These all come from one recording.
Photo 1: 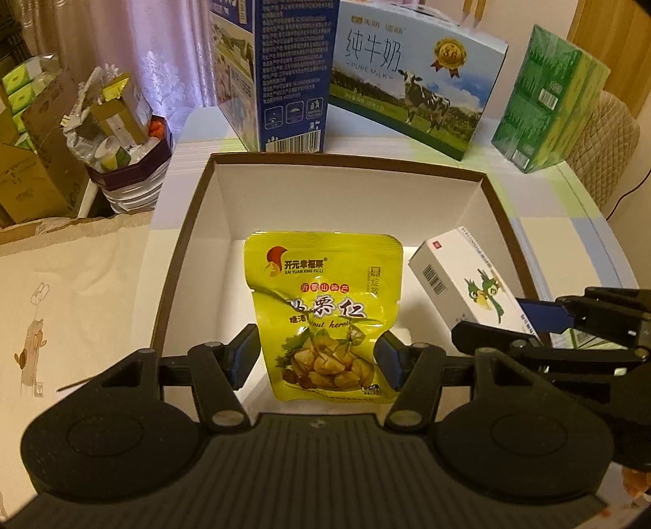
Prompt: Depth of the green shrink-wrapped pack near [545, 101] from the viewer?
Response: Roughly 34 centimetres.

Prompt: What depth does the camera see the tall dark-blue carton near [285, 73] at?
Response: 27 centimetres, roughly.

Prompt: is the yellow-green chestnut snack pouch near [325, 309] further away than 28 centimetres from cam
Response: No

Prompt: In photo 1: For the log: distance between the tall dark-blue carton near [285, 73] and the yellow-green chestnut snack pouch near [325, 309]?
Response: Around 25 centimetres, point to point.

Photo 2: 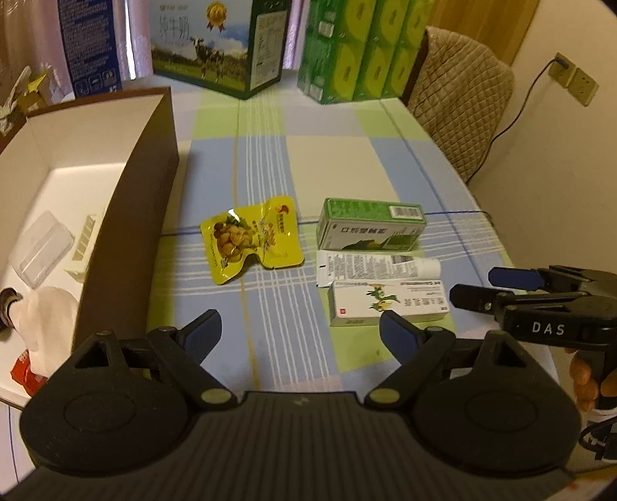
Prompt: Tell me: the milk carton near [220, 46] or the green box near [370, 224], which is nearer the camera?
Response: The green box is nearer the lens.

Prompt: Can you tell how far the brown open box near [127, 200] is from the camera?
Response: About 20 centimetres from the camera.

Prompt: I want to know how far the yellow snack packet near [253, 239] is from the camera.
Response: 29 centimetres.

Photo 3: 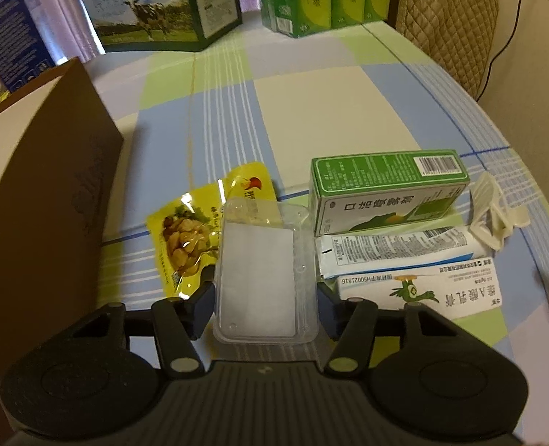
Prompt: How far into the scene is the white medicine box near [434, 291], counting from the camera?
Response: I'd say 15 centimetres.

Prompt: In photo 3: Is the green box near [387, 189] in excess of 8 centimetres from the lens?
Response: Yes

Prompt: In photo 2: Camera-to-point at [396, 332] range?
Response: Maybe 12 centimetres.

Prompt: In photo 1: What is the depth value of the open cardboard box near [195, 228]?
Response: The camera is 20 centimetres from the open cardboard box near [195, 228].

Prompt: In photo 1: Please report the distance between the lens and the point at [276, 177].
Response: About 24 centimetres from the camera.

